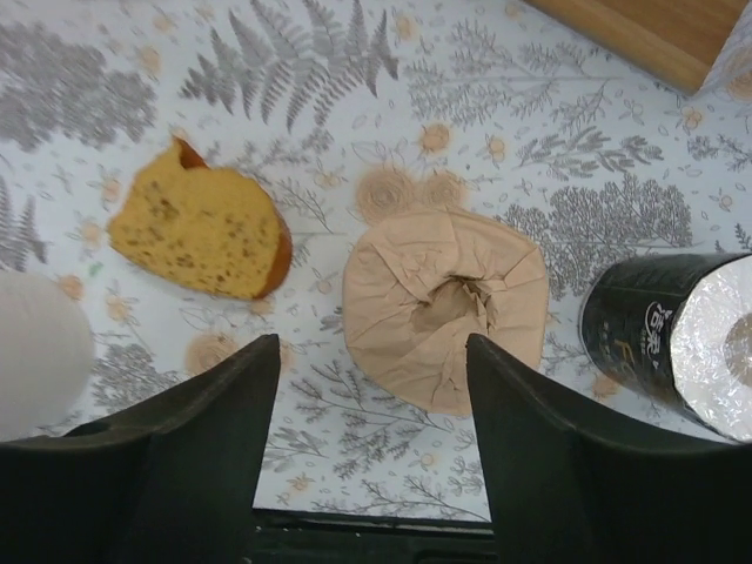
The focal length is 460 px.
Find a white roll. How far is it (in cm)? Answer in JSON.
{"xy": [45, 334], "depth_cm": 33.2}
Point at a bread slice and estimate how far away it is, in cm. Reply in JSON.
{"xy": [196, 223], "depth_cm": 30.6}
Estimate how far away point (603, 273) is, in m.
0.337
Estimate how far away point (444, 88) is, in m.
0.329
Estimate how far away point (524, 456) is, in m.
0.092
